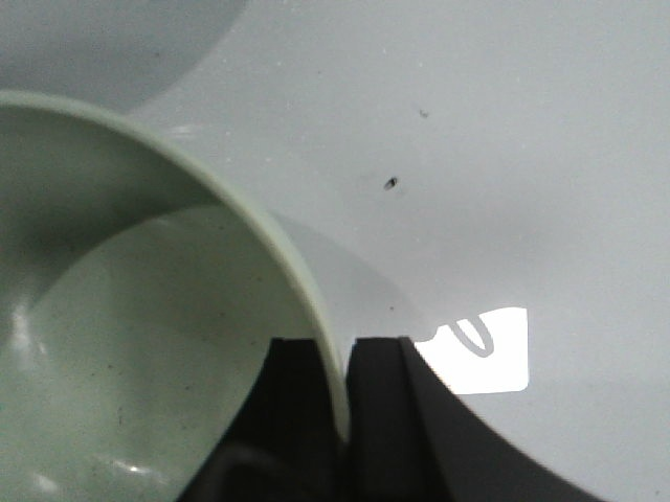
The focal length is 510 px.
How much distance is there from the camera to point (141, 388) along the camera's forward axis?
0.16 metres

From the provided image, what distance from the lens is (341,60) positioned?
153 mm

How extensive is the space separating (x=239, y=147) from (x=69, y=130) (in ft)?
0.15

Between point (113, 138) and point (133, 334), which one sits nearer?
point (113, 138)

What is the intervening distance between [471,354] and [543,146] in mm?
67

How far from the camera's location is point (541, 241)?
158mm

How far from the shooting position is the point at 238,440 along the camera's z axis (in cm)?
8.1

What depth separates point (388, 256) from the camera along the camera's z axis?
0.529ft

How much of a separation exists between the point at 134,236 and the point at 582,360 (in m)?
0.14

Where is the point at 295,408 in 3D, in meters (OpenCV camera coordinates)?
(-0.006, 0.029, 0.089)

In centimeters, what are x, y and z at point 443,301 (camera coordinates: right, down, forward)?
(3.5, 2.0, 16.2)

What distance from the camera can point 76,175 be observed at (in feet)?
0.46

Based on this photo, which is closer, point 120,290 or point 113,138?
point 113,138

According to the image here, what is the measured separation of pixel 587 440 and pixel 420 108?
118mm

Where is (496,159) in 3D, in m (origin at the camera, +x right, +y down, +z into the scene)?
(0.049, -0.024, 0.155)

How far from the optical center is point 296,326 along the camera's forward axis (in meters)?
0.16

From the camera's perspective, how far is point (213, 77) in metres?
0.16

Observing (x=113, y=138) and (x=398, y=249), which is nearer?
(x=113, y=138)

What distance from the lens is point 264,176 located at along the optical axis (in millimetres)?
159

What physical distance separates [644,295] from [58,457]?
0.18 metres
